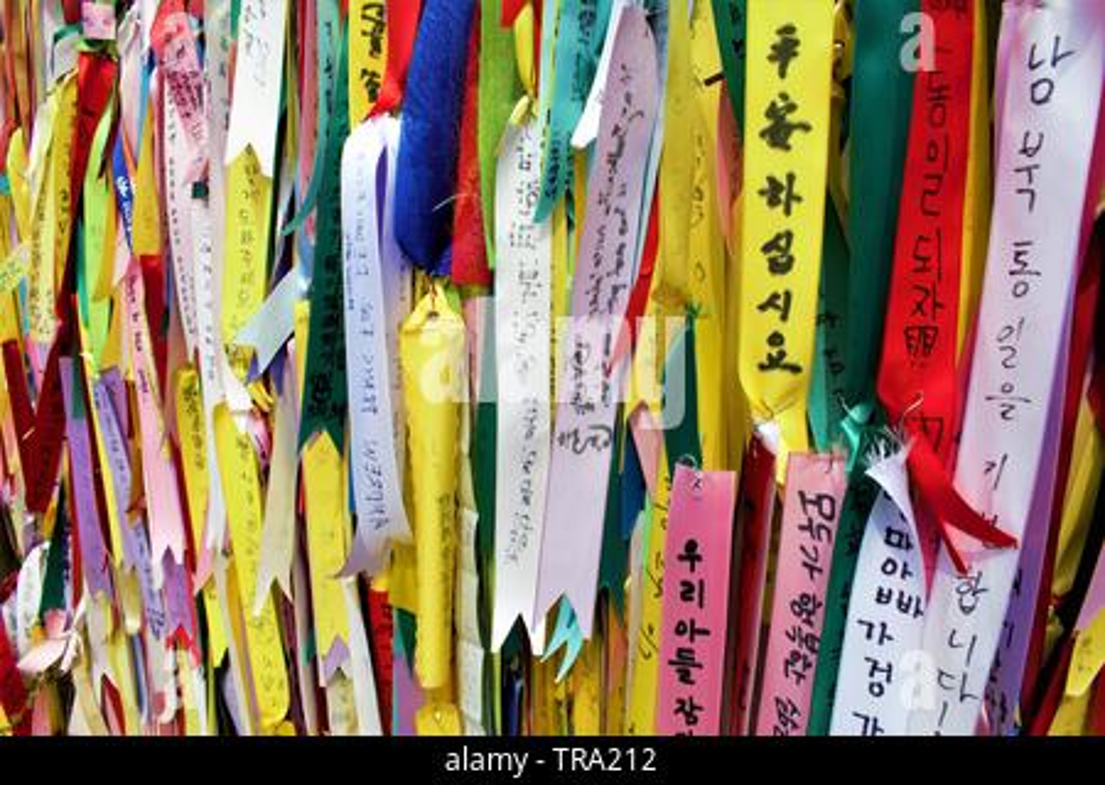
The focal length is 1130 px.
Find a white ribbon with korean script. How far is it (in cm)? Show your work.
Pixel: (600, 327)
Edges: (580, 626), (634, 8)
Apparent size = √((634 - 580)² + (626 - 8)²) = 620 px
Physical size ≈ 37.6 cm
Depth = focal length × physical size / apparent size = 1130 × 37.6 / 620 = 68.5 cm
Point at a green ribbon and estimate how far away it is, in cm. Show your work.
Pixel: (330, 290)
Edges: (320, 6), (335, 442)
Apparent size = √((335 - 320)² + (442 - 6)²) = 436 px
Physical size ≈ 29.3 cm
Depth = focal length × physical size / apparent size = 1130 × 29.3 / 436 = 75.9 cm
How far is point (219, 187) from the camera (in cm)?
79.0
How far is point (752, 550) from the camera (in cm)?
66.7
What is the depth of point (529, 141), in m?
0.69
